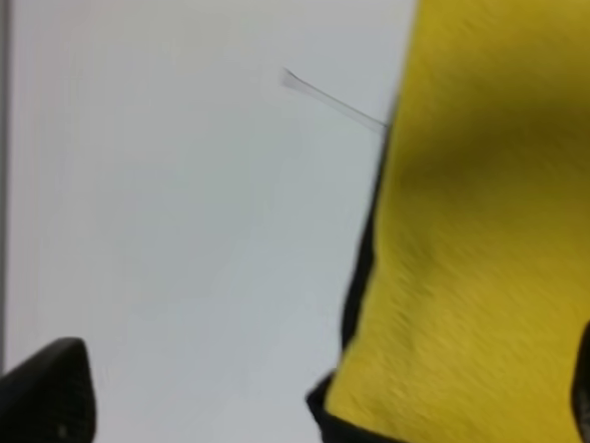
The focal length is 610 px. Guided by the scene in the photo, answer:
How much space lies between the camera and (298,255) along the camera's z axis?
231mm

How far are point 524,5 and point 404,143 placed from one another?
0.050m

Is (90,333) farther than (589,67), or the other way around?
(90,333)

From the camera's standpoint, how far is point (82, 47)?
0.290 metres

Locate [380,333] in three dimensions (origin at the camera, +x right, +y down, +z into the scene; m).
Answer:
(0.026, 0.035, 0.188)

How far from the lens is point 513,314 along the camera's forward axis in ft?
0.564

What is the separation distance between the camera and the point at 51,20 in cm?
30.2

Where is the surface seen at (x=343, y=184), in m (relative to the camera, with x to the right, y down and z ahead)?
(0.017, -0.013, 0.218)

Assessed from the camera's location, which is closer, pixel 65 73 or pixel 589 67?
pixel 589 67

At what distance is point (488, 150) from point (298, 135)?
0.250ft

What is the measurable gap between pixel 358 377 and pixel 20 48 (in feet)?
0.812

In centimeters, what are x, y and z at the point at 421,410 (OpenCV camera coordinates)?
(3.7, 5.6, 18.1)

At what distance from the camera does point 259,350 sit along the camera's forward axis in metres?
0.244

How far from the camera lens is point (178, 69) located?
259mm

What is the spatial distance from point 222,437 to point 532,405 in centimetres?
13.8

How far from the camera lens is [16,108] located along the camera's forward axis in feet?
1.057

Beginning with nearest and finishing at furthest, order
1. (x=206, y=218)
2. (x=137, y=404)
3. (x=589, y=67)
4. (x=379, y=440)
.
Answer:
(x=589, y=67) → (x=379, y=440) → (x=206, y=218) → (x=137, y=404)

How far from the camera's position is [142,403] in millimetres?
284

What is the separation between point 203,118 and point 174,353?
4.07 inches

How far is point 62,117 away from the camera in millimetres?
302

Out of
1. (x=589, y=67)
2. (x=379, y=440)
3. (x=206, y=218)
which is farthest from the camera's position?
(x=206, y=218)

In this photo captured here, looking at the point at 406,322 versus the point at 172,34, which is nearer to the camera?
the point at 406,322

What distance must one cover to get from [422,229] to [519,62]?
0.179 ft
